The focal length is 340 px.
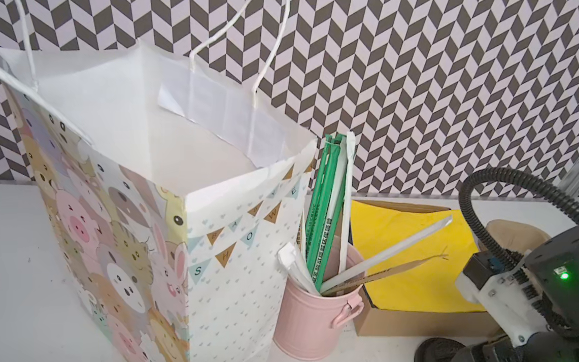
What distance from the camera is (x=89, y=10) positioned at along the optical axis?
0.492 meters

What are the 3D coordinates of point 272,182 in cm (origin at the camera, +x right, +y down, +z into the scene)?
(-0.9, 0.3, 20.9)

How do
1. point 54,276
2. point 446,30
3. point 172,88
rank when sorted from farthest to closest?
point 446,30, point 54,276, point 172,88

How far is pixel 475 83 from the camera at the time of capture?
652 mm

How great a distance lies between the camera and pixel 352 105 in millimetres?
627

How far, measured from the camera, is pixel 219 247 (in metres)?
0.199

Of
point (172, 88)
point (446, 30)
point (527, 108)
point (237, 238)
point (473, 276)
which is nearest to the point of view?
point (237, 238)

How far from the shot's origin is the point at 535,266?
10.56 inches

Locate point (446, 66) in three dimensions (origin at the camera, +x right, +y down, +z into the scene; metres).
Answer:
(0.264, -0.173, 0.626)

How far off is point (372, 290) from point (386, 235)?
0.128 meters

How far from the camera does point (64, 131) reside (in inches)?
7.82

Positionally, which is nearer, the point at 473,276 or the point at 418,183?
the point at 473,276

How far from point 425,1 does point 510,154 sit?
37.1cm

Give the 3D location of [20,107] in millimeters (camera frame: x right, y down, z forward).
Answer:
(-197, -47, 259)

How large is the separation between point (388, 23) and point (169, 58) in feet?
1.247

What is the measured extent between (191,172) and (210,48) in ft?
0.833

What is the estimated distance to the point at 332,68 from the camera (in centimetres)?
59.0

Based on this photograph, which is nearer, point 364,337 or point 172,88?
point 172,88

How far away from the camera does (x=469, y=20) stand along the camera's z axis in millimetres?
597

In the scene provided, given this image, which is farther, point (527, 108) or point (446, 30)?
point (527, 108)

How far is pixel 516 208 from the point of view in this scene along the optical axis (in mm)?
766

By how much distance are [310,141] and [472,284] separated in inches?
9.98

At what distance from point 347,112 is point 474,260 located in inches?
13.46
